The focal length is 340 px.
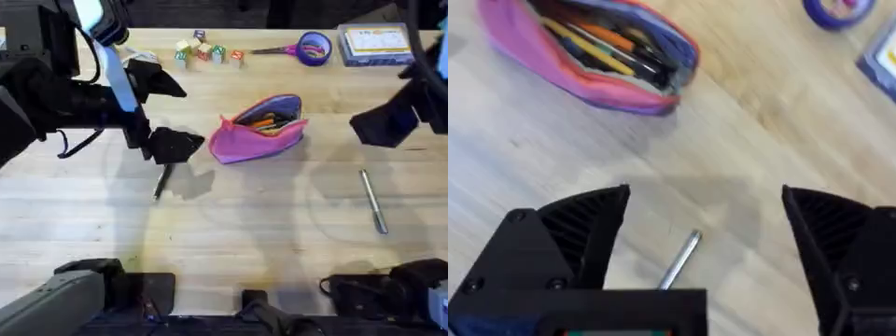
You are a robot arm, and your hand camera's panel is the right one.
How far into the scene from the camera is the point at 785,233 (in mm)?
447

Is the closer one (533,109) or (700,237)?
(533,109)

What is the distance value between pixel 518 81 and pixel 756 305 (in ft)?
1.303

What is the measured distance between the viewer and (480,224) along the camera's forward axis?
392mm

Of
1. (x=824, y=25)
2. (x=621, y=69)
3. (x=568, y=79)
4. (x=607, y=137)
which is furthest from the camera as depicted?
(x=824, y=25)

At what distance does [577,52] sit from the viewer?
14.59 inches

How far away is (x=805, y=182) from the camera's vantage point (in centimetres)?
45.1

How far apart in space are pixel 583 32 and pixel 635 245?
24.8 cm

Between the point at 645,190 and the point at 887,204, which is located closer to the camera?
the point at 645,190

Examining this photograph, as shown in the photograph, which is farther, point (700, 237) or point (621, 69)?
point (700, 237)

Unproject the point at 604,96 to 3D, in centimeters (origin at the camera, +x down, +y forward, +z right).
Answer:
(-7.0, 34.2, -6.6)

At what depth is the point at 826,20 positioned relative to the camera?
1.426ft

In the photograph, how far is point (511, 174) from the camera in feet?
1.298

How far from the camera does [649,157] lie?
41.9 centimetres

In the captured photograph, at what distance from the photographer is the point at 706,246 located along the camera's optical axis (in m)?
0.431

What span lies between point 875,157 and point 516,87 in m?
0.475

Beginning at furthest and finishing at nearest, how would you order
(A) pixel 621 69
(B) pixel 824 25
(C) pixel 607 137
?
1. (B) pixel 824 25
2. (C) pixel 607 137
3. (A) pixel 621 69

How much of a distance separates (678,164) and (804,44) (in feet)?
0.779

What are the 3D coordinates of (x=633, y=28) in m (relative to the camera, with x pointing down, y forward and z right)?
(-0.153, 0.377, -0.042)

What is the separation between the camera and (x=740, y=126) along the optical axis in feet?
1.431

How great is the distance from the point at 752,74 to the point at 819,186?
0.179 meters

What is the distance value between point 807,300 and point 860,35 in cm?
37.8

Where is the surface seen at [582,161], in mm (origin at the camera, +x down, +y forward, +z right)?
(-7, 407, -102)
